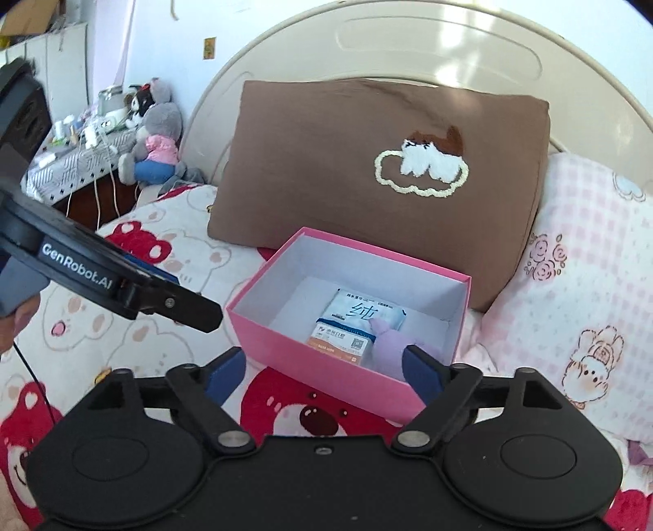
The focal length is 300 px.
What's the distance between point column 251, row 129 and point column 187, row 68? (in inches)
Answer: About 26.5 inches
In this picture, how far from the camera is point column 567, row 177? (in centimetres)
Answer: About 32.1 centimetres
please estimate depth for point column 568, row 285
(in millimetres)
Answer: About 336 millimetres
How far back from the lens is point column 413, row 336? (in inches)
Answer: About 18.2 inches
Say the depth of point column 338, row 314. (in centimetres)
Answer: About 47.4 centimetres
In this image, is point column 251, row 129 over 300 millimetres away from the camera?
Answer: Yes
